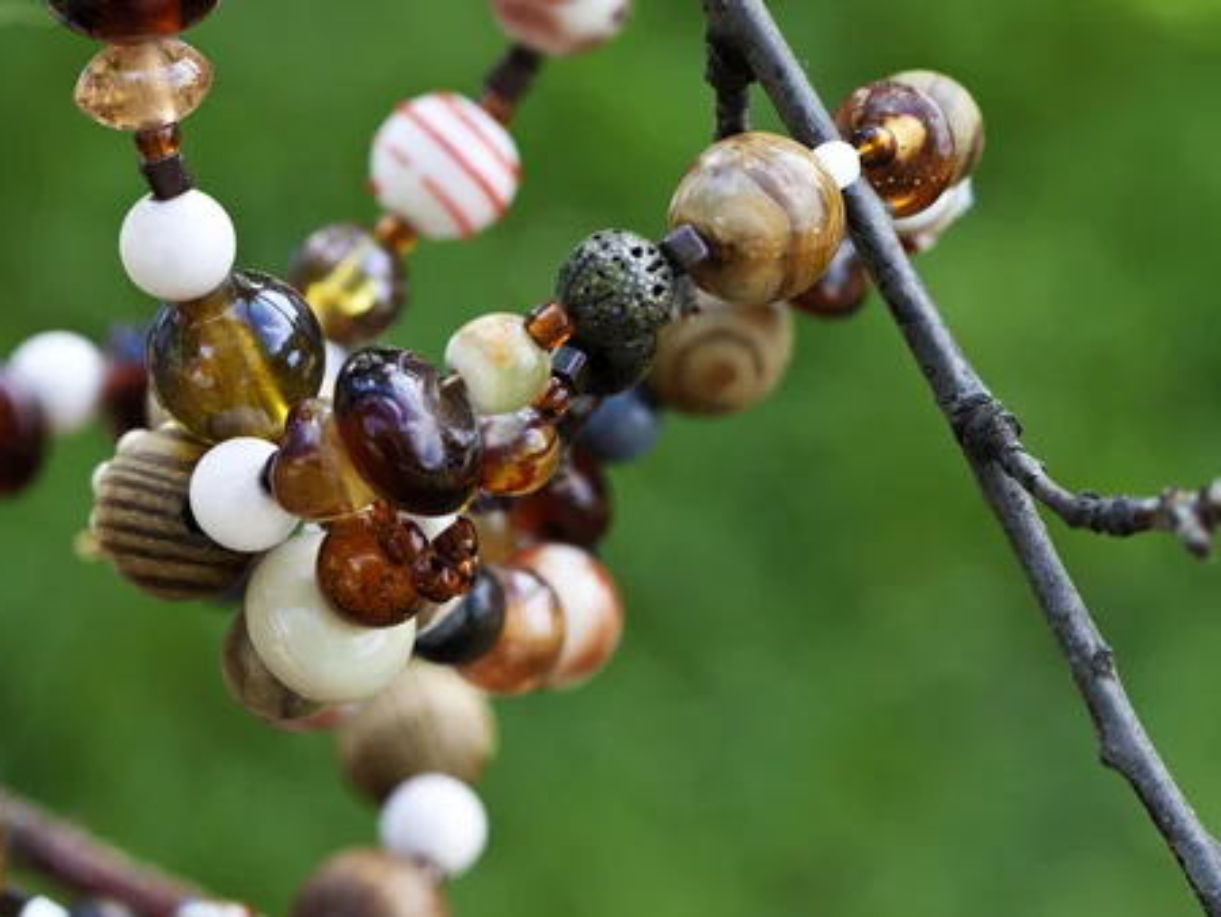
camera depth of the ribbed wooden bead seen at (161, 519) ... 9.5 inches
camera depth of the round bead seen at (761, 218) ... 9.0 inches
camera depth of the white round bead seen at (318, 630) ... 9.4 inches
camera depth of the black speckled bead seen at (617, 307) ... 9.0 inches
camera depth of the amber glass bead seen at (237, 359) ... 9.3 inches
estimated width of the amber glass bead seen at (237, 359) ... 0.5 inches
